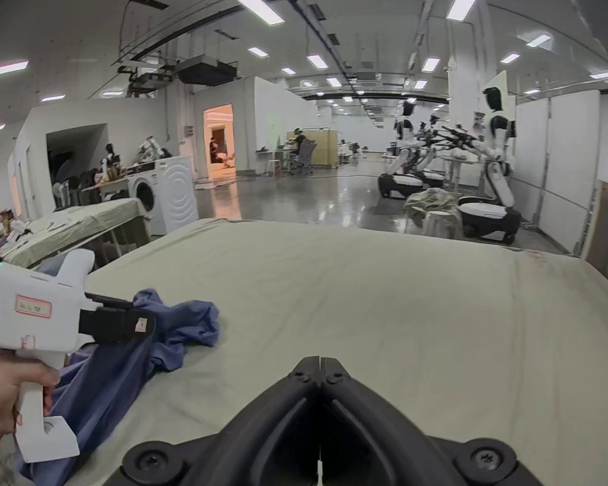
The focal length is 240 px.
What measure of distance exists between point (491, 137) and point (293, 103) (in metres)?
7.177

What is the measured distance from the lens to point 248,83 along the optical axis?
20.559 feet

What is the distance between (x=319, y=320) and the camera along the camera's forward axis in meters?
0.470

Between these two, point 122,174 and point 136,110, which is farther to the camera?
point 136,110

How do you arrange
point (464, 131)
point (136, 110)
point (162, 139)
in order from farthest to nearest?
point (162, 139), point (136, 110), point (464, 131)

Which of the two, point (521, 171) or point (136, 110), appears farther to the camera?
point (136, 110)

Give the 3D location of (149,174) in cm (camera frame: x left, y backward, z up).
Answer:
(165.6, -222.2, 74.6)

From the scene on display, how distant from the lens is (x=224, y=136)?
728.2 centimetres

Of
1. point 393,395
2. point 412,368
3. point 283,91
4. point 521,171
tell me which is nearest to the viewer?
point 393,395

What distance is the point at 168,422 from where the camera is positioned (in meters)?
0.251

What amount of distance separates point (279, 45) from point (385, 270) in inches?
345.41

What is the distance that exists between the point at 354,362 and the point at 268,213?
3059 millimetres

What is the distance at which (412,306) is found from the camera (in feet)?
1.602

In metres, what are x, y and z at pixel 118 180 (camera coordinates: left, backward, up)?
(2.197, -2.307, 0.772)

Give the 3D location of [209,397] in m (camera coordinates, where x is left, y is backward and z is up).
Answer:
(0.146, -0.300, -0.229)

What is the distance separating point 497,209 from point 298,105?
23.933ft

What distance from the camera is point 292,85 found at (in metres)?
7.342

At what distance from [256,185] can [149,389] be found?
18.908ft

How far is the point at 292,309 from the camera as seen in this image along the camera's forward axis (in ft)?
1.658

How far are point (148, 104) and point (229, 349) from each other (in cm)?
836.9

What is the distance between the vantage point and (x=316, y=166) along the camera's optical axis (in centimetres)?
745.3

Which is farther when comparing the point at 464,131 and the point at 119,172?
the point at 119,172

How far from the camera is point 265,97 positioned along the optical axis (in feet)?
22.408
